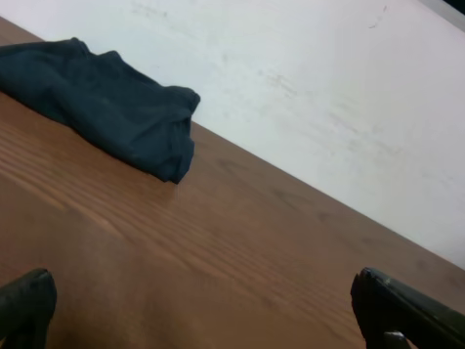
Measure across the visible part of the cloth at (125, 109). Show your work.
Actual size ≈ 28.3 cm
Endpoints: (2, 47), (194, 144)
Apparent size = √((194 - 2)² + (144 - 47)²) = 215 px
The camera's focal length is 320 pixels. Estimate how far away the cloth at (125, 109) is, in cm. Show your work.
Distance from the camera = focal length × actual size / apparent size = 320 × 28.3 / 215 = 42.1 cm
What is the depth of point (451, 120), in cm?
55.6
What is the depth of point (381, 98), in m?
0.55
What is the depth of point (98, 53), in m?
0.56
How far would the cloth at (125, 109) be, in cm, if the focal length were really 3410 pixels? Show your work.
Distance from the camera = focal length × actual size / apparent size = 3410 × 28.3 / 215 = 448.9 cm
